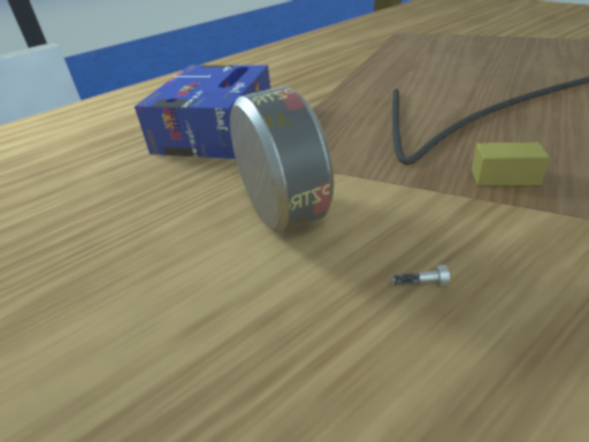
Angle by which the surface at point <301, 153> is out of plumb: 30°
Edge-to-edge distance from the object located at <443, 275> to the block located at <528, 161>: 0.097 m
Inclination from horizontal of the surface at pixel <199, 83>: 0°
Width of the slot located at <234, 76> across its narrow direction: 0.014 m
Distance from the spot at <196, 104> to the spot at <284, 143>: 0.154 m
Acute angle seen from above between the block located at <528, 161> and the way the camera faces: 79°
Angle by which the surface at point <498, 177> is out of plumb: 0°
